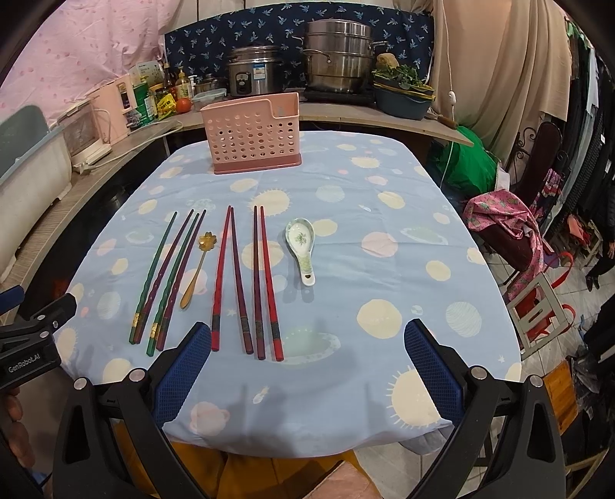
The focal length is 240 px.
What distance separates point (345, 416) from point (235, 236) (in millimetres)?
261

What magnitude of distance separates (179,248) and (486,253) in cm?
174.8

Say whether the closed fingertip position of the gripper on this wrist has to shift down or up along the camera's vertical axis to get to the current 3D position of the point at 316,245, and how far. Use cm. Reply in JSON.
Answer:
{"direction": "up", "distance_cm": 5.3}

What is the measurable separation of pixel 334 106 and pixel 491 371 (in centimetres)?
89.5

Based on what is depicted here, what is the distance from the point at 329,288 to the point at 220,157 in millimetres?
353

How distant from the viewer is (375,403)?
17.4 cm

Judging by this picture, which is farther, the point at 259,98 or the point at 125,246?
the point at 259,98

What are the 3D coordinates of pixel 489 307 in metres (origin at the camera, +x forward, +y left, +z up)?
(0.231, -0.227, -0.063)

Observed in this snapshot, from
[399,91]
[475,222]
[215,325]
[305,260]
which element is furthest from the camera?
[475,222]

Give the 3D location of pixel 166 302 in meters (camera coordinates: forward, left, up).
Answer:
(0.246, 0.171, -0.053)

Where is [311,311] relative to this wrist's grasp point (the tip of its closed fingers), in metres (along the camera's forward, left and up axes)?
(0.113, -0.002, -0.019)

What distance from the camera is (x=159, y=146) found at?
0.657 m

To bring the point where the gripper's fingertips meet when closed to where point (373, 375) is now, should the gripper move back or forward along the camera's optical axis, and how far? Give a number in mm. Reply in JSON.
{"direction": "forward", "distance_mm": 64}

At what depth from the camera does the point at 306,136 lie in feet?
1.907

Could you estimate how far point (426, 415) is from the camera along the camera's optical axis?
0.522ft

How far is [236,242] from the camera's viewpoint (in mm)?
313

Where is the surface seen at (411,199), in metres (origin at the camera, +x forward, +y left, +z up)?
(0.380, -0.179, 0.103)

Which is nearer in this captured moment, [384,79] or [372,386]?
[372,386]

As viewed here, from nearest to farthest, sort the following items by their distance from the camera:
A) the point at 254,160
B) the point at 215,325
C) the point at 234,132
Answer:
the point at 215,325 < the point at 234,132 < the point at 254,160

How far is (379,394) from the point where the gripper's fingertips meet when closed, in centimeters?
11.6

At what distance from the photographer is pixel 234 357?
20.7 centimetres

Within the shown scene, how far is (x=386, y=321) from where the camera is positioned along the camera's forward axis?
23.1cm

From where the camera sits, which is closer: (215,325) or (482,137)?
(215,325)

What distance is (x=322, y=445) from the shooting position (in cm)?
15.4

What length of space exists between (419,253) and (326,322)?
15.8cm

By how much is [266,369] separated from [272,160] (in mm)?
384

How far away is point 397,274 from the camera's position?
27.0cm
